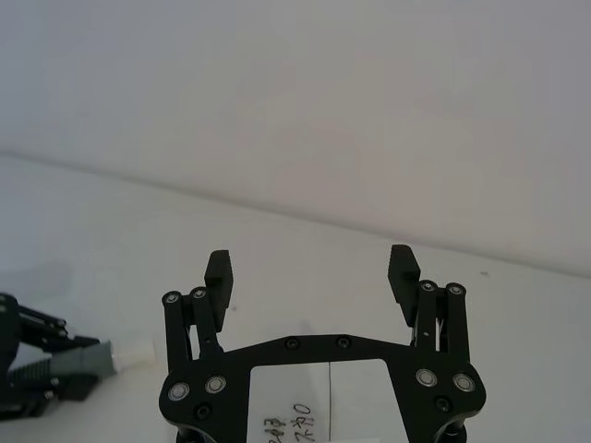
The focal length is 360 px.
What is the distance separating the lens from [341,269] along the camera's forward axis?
1.375ft

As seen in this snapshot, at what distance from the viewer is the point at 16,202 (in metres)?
0.473

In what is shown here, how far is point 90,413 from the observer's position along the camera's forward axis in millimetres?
267

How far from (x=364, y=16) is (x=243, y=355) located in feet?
1.129

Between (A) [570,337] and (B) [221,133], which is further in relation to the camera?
(B) [221,133]

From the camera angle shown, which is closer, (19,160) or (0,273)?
(0,273)

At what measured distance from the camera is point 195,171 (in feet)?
1.613

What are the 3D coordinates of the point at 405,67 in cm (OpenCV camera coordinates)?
(10.9, -15.4, 36.2)

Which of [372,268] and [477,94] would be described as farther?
[372,268]

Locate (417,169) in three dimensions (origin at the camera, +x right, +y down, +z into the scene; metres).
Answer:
(0.139, -0.060, 0.417)

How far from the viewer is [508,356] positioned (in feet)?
1.105

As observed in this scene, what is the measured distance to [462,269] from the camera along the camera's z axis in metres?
0.436

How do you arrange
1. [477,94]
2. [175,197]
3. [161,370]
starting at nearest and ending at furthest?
[161,370]
[477,94]
[175,197]

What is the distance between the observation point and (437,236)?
460 mm

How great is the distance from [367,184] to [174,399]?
37.2 cm

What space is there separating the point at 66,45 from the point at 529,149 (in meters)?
0.542

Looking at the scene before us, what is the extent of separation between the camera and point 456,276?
424 mm

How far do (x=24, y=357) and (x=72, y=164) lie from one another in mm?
337

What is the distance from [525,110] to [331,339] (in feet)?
1.172

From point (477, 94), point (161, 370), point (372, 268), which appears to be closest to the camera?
point (161, 370)

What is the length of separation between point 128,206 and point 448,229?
41.8cm

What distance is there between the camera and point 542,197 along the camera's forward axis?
1.321ft

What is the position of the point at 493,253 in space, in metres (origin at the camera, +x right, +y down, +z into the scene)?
(0.248, 0.040, 0.455)
